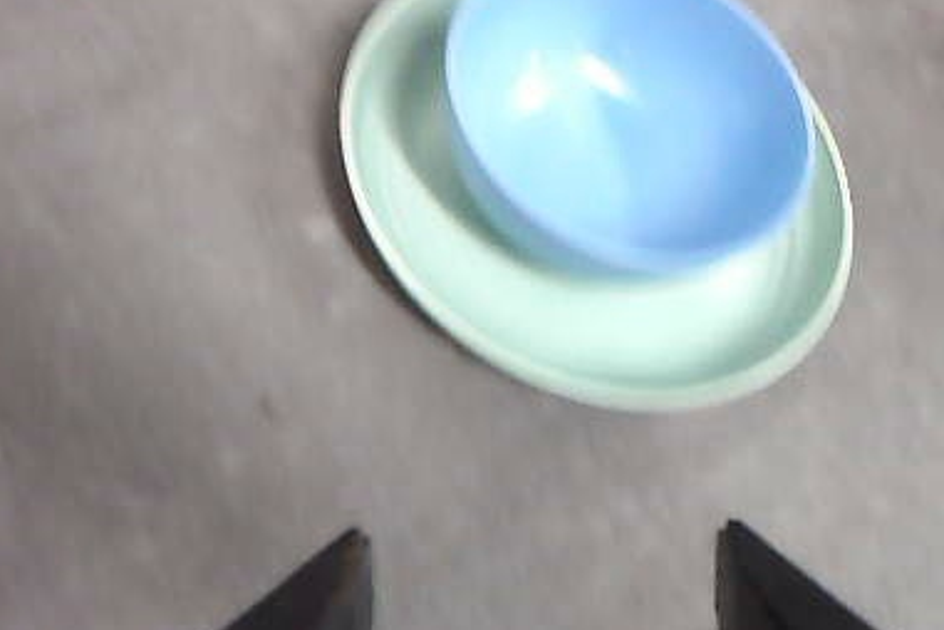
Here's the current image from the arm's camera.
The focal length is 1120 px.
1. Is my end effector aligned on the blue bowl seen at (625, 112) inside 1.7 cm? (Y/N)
N
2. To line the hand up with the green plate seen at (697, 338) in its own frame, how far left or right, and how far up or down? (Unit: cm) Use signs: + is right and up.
(5.4, -9.2)
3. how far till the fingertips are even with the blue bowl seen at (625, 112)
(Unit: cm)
34.0
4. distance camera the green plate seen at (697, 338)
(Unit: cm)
41.7
